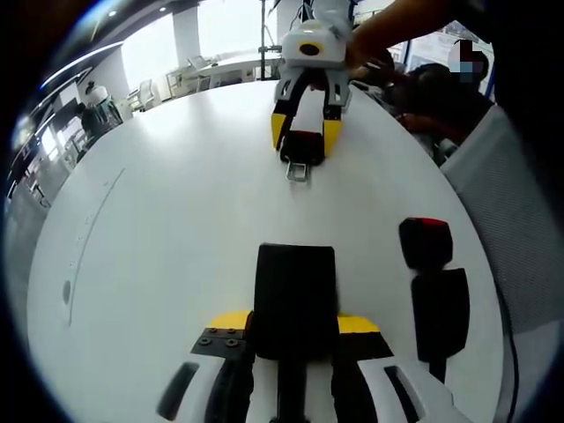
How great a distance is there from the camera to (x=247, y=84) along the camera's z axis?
47.1 cm

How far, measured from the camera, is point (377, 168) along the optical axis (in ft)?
0.70

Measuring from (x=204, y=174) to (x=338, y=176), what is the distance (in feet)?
0.54

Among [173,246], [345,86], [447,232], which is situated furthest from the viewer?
[345,86]

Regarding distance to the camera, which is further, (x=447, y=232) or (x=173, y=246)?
(x=173, y=246)

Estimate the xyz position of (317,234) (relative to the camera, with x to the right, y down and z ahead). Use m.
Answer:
(0.023, 0.010, 0.161)

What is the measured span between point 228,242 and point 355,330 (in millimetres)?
122

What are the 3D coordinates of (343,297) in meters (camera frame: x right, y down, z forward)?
(0.040, 0.056, 0.130)

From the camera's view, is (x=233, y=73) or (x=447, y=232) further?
(x=233, y=73)

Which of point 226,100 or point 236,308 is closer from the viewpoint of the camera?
point 236,308

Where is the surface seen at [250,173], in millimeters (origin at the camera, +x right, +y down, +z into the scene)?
(-46, -58, 206)

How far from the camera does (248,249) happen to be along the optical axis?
0.15 meters

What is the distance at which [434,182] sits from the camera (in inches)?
8.10

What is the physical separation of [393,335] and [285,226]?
0.13 m

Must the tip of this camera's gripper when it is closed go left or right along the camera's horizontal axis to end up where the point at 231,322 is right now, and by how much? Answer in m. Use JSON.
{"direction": "left", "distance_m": 0.036}

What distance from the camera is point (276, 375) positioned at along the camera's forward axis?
9.7 cm

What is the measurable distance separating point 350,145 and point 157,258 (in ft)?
0.90

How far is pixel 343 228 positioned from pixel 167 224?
0.585ft

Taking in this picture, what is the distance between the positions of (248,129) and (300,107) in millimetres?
126

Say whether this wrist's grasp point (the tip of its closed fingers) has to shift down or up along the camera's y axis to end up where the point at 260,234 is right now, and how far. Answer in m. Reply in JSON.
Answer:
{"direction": "up", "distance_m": 0.049}

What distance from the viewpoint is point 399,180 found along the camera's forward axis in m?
0.20

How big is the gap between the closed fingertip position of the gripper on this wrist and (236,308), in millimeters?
45

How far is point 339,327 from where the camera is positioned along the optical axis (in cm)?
8.6

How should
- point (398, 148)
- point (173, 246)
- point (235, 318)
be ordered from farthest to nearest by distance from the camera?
point (398, 148) → point (173, 246) → point (235, 318)

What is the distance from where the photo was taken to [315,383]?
0.09 m

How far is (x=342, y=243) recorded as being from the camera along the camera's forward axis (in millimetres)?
156

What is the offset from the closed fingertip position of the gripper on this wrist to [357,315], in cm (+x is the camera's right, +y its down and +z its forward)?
(4.6, 1.0, 0.6)
